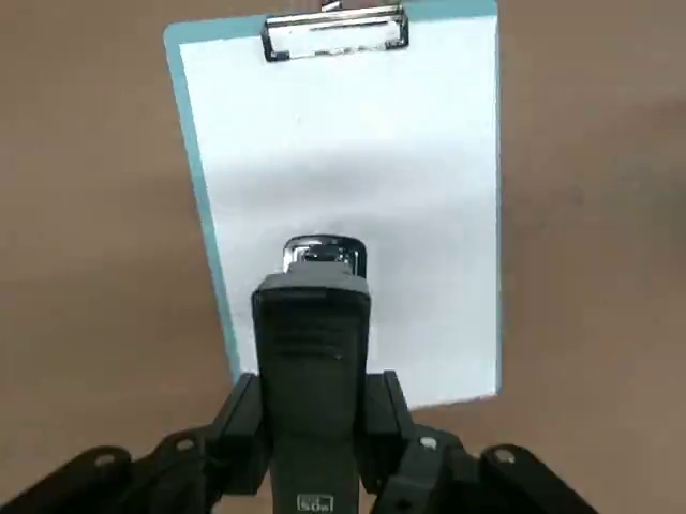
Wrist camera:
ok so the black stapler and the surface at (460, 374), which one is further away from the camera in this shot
The surface at (460, 374), it's more distant.

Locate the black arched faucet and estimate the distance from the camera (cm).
I'd need a view that shows the black arched faucet, and this one doesn't.

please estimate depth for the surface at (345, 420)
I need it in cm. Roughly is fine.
It's about 12 cm away.

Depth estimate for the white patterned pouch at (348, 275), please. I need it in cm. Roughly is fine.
This photo doesn't show any white patterned pouch.

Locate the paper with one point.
(440, 267)

